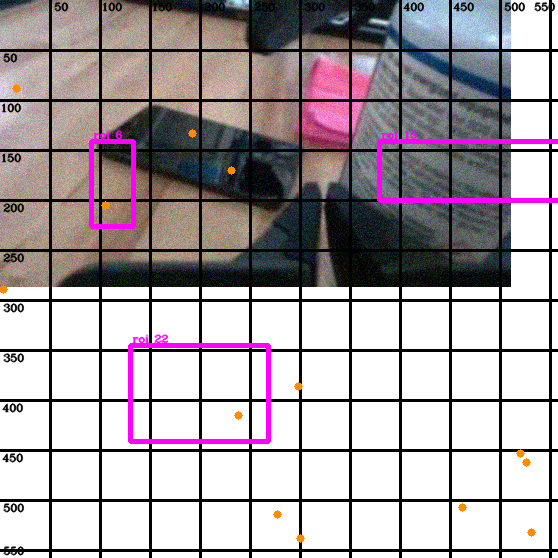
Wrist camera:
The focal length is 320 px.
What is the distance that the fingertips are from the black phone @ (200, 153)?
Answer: 0.168m
